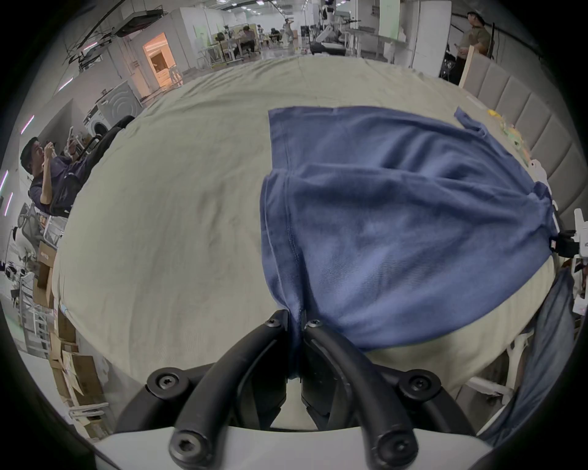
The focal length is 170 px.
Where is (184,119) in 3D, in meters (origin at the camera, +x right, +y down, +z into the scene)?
(-0.236, -0.250, 0.270)

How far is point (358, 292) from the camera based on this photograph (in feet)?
0.362

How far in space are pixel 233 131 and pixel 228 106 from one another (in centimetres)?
11.4

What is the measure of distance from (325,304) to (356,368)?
0.062 m

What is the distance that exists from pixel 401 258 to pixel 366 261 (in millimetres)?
26

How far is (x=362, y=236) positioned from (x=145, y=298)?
210 millimetres

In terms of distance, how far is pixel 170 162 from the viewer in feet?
0.664

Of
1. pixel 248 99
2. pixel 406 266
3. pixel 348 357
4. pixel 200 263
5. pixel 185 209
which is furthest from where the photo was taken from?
pixel 248 99

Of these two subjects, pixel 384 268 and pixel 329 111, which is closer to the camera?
pixel 384 268

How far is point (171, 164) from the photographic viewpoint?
0.200 metres

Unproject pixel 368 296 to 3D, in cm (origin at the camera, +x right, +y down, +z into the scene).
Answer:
(5.1, 4.2, 10.9)

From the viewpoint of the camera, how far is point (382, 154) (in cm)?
15.6

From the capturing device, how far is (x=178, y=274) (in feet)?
0.437

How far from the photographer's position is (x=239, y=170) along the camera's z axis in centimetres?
17.4

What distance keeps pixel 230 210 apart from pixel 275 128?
0.426ft

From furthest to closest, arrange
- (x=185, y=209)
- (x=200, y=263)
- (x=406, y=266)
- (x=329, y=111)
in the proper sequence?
1. (x=329, y=111)
2. (x=185, y=209)
3. (x=200, y=263)
4. (x=406, y=266)

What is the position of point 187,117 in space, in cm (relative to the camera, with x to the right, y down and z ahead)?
(-22.9, -25.5, 27.1)

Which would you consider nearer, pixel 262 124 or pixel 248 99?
pixel 262 124

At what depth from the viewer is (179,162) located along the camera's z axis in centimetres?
19.8

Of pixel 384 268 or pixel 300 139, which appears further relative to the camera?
pixel 300 139

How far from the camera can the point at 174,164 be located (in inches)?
7.84

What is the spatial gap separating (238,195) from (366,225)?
4.68 inches

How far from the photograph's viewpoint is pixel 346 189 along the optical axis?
0.444ft
